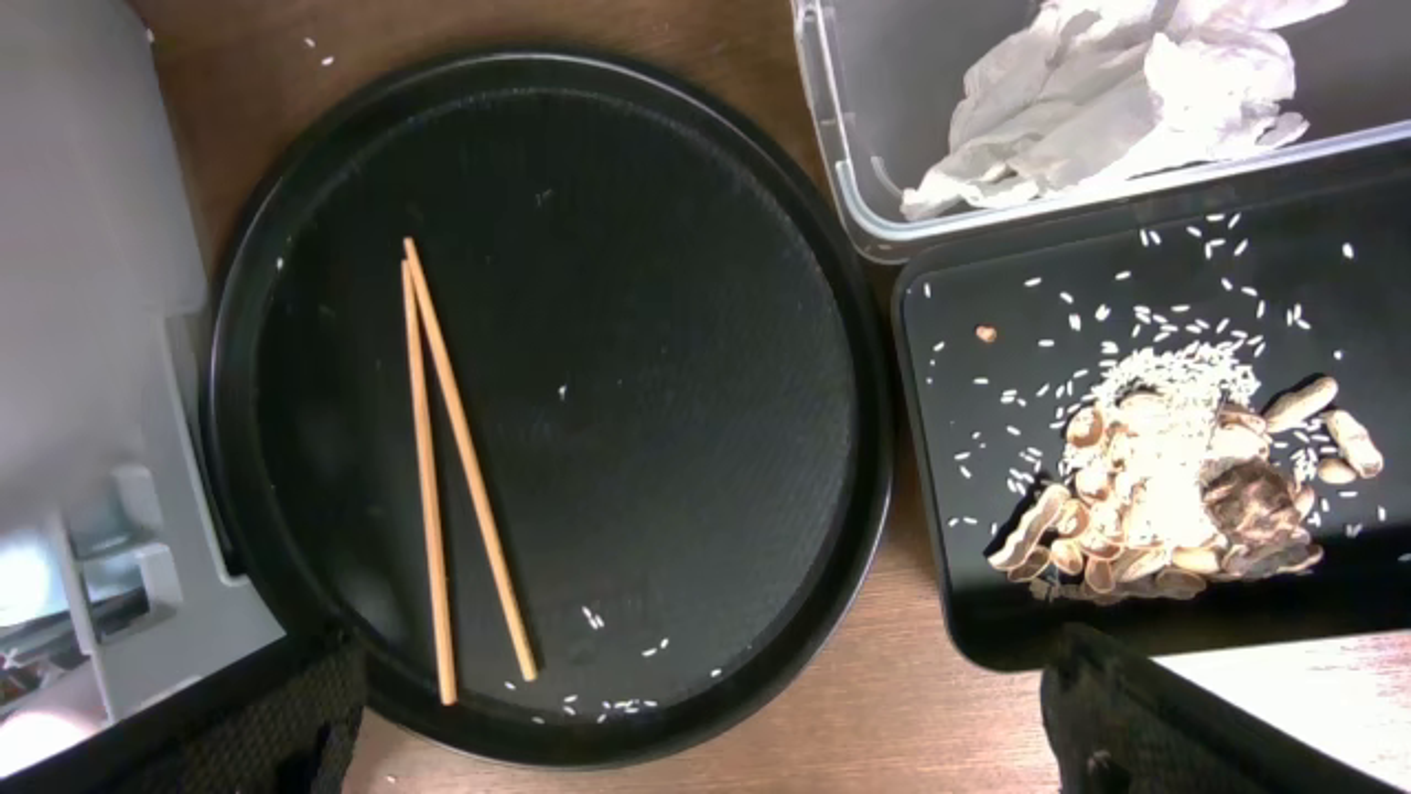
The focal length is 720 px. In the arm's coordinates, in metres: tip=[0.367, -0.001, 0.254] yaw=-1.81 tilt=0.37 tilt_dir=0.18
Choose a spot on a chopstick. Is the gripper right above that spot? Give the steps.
Chopstick: pixel (413, 261)
Spot straight below the gripper: (785, 418)
Error right in the picture ≈ -0.193 m
Error up in the picture ≈ 0.078 m
Picture right, in the arm's axes = (cos(yaw), sin(yaw)) = (cos(-1.81), sin(-1.81)) = (-0.237, -0.972)
Picture up, in the arm's axes = (-sin(yaw), cos(yaw)) = (0.972, -0.237)
Move = error right × picture right + error up × picture up = -0.193 × (-0.237, -0.972) + 0.078 × (0.972, -0.237) = (0.122, 0.169) m
New position = tip + move = (0.367, -0.001) + (0.122, 0.169) = (0.489, 0.168) m
Length of the move = √(0.122² + 0.169²) = 0.208 m
Lined up (within 0.02 m)? 0.208 ≥ 0.02, so no
